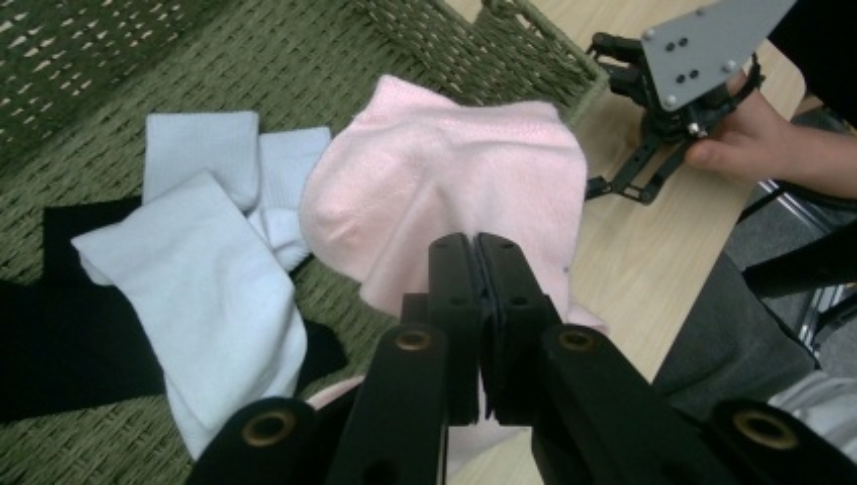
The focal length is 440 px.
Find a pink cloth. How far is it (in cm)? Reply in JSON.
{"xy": [435, 168], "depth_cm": 13.7}
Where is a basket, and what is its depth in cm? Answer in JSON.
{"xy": [112, 61], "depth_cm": 27.9}
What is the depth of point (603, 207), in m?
0.37
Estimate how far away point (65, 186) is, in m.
0.27
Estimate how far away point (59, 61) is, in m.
0.25
